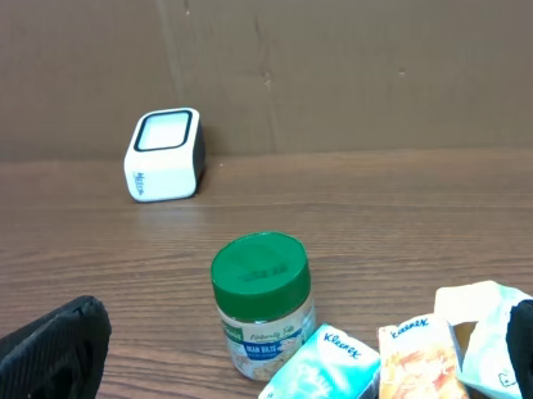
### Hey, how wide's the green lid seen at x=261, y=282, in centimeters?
I'd put it at 5.9 centimeters.

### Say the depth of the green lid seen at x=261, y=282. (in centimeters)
Around 25.7 centimeters.

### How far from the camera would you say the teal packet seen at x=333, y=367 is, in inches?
It's about 10.3 inches away.

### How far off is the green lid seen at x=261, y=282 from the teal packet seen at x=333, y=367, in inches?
Just about 2.8 inches.

